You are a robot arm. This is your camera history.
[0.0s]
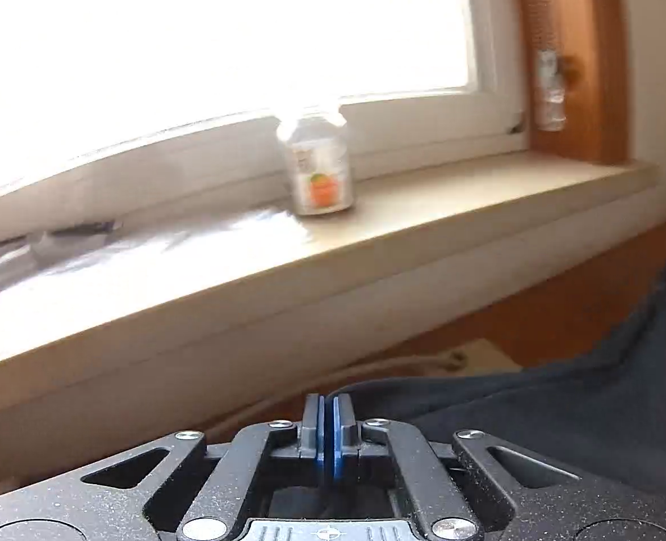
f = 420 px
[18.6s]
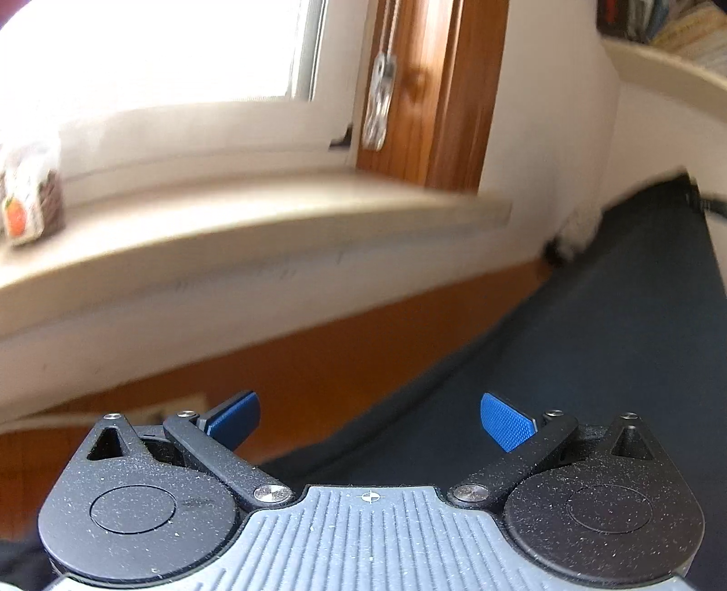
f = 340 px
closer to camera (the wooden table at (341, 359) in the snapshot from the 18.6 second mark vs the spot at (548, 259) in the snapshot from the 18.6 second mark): The wooden table at (341, 359) in the snapshot from the 18.6 second mark
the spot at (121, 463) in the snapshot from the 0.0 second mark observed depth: 7 cm
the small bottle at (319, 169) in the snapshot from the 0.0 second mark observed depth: 28 cm
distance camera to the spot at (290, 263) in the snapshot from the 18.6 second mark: 25 cm
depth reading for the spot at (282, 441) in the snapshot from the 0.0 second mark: 9 cm
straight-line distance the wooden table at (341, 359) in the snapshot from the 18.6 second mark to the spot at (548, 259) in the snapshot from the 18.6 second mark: 46 cm
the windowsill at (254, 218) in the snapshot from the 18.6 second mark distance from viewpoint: 17 cm
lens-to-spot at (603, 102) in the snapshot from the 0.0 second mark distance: 36 cm
